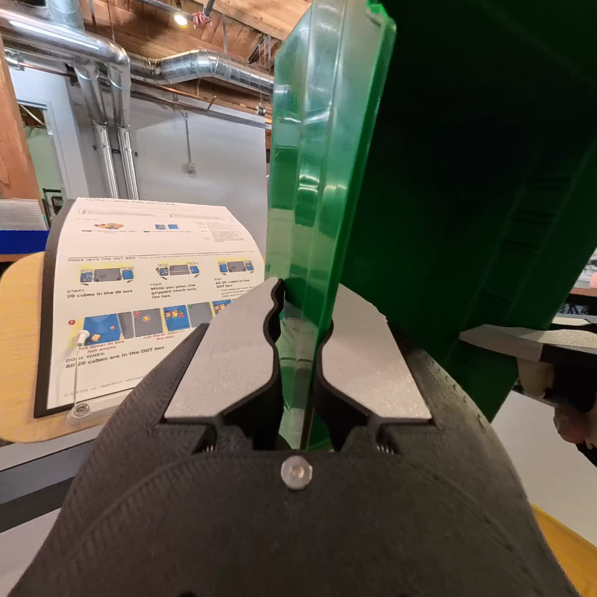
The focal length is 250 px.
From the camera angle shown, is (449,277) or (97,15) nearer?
(449,277)

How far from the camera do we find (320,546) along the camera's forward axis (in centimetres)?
4.0

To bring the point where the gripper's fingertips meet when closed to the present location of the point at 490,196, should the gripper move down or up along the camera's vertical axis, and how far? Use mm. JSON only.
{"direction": "up", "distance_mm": 76}

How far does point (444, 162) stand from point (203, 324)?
0.23 meters

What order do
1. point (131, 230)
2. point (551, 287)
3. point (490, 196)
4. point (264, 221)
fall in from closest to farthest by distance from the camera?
point (551, 287)
point (490, 196)
point (131, 230)
point (264, 221)

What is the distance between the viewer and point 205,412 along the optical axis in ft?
0.21

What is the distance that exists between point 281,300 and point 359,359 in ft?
0.18

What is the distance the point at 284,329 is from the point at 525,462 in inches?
19.38

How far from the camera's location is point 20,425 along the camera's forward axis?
0.23 m

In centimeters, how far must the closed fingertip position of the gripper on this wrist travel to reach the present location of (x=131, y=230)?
39.2

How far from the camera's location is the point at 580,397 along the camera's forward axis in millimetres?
184

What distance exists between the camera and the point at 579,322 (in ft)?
0.69

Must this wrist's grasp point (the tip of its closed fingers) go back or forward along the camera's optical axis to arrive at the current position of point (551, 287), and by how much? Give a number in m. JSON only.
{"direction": "forward", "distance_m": 0.048}

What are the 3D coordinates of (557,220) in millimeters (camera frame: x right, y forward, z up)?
(191, 184, 57)

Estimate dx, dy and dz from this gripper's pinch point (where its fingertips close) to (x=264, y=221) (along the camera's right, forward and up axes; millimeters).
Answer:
(-680, 4815, 1507)

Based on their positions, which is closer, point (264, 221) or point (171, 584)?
point (171, 584)

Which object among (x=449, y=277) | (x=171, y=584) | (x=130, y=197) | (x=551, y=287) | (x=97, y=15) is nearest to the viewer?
(x=171, y=584)

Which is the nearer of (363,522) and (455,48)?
(363,522)

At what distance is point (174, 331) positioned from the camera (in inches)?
13.02

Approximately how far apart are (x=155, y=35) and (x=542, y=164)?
454.7 centimetres

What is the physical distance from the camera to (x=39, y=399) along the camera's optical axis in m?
0.25

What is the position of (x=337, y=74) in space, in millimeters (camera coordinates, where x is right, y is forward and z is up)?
(12, 77, 68)

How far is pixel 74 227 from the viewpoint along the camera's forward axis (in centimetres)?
37.4

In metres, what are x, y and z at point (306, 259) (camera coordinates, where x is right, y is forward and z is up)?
(0.003, 0.102, 0.016)

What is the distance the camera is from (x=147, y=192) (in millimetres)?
3819

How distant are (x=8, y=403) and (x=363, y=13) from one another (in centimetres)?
38.5

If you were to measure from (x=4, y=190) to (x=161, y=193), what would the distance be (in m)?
2.32
